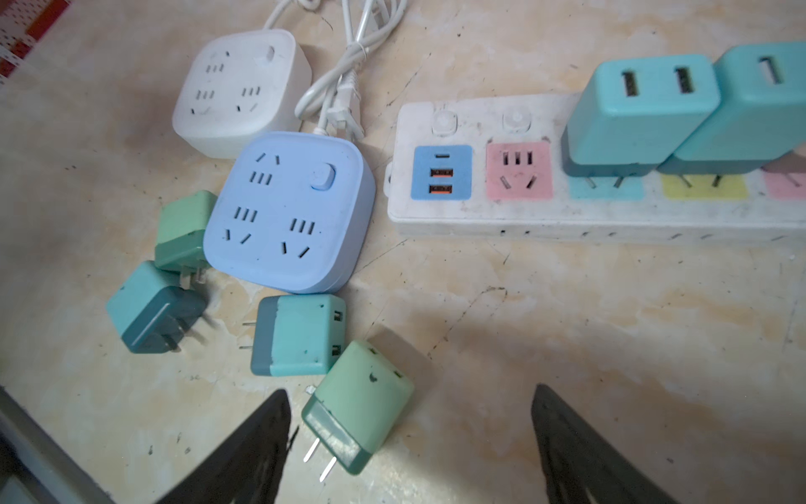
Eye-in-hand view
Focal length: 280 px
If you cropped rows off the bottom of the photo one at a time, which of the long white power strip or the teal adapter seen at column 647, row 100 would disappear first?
the long white power strip

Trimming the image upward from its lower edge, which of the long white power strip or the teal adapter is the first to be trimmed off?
the long white power strip

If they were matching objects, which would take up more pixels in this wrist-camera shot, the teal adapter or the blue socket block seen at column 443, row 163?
the teal adapter

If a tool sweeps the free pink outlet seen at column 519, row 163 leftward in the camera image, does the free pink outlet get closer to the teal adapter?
no

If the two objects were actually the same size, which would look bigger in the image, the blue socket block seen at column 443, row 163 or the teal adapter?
the teal adapter

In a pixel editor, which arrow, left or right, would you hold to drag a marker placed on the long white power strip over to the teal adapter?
right

